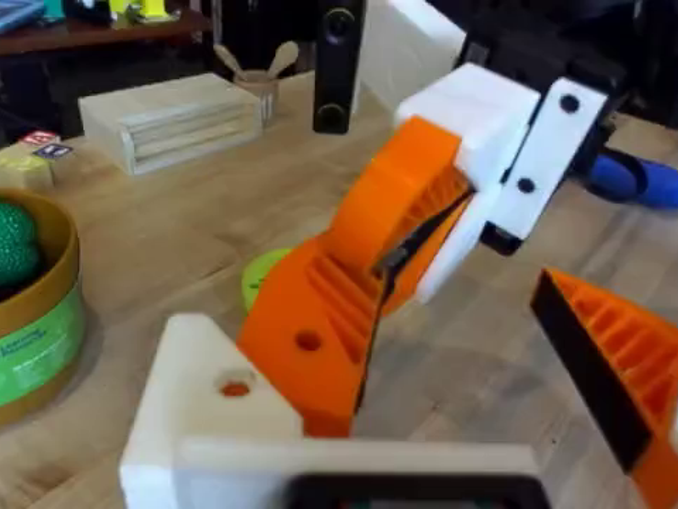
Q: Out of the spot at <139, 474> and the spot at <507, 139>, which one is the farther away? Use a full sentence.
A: Between the spot at <139, 474> and the spot at <507, 139>, the greater distance from the camera belongs to the spot at <507, 139>.
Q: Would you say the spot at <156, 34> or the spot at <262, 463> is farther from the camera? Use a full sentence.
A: In terms of distance to the camera, between the spot at <156, 34> and the spot at <262, 463> the larger belongs to the spot at <156, 34>.
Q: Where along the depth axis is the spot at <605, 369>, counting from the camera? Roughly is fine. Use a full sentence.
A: The distance from the camera to the spot at <605, 369> comes out to 139 millimeters.
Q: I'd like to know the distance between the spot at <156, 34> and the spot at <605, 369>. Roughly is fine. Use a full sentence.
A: The spot at <156, 34> and the spot at <605, 369> sit about 1553 millimeters from each other.
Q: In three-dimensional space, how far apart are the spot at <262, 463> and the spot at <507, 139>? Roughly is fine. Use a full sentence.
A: A straight line from the spot at <262, 463> to the spot at <507, 139> would be 148 millimeters long.
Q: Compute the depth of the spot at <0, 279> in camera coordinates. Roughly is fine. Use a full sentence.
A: The spot at <0, 279> appears at a camera distance of 310 millimeters.
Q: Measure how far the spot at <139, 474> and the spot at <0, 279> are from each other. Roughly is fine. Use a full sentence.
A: The spot at <139, 474> and the spot at <0, 279> sit about 285 millimeters from each other.
